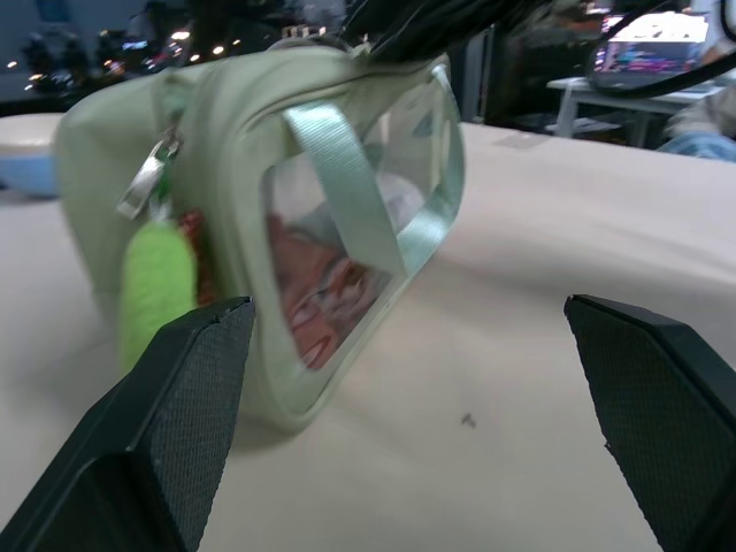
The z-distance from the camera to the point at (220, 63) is 162 mm.
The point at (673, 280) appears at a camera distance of 328 mm.
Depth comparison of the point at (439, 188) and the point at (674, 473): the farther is the point at (439, 188).
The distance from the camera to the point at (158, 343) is 74 mm.
